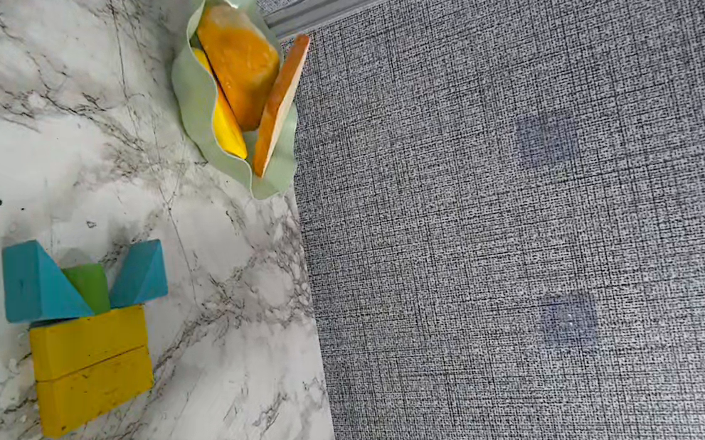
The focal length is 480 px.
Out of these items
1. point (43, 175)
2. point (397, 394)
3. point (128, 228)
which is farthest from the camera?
point (397, 394)

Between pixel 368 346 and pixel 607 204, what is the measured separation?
353mm

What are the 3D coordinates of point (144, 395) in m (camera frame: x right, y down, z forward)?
(-0.153, 0.123, 0.325)

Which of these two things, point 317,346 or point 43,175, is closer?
point 43,175

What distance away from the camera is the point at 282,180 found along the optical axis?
0.517m

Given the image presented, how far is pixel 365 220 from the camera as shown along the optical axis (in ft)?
2.476

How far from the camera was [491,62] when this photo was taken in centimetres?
72.3

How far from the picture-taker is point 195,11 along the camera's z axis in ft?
1.233

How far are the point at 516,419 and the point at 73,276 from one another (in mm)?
635

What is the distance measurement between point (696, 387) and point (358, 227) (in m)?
0.433

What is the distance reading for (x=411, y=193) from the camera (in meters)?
0.743

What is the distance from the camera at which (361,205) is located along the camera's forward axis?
0.756 meters

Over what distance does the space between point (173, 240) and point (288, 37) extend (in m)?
0.469

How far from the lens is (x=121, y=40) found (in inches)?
14.37

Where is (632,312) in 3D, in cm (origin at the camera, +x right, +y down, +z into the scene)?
(33.1, 10.9, 69.2)

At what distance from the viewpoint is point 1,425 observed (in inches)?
8.34

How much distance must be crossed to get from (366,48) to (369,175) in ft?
0.590

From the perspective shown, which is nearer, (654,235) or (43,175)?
(43,175)

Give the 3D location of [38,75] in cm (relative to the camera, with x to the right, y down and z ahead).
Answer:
(-20.2, -8.8, 27.2)

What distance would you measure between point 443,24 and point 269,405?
0.542m

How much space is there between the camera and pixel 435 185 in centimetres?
73.7

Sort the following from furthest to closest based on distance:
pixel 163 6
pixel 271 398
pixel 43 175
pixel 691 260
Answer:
1. pixel 691 260
2. pixel 271 398
3. pixel 163 6
4. pixel 43 175
